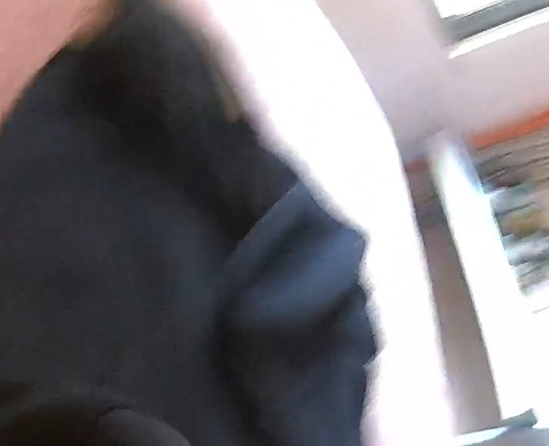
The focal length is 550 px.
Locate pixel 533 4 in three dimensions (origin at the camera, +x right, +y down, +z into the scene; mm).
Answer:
(1218, -1052, 2211)

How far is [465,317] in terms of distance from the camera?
253.5 cm

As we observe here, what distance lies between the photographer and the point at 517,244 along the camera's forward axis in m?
2.549

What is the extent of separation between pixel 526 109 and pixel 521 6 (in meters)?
0.523

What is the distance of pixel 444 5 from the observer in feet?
7.513

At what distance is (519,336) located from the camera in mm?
1751

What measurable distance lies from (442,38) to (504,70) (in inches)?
13.85

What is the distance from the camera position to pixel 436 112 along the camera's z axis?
2.558 metres

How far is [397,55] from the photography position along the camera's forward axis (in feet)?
7.736

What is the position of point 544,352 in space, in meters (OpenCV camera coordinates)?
(1.225, 0.500, 2.200)

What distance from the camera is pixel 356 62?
2.373m

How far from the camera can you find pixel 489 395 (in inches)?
87.49

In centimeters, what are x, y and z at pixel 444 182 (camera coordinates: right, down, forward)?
(76.8, -20.5, 241.4)

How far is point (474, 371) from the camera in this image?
7.673ft
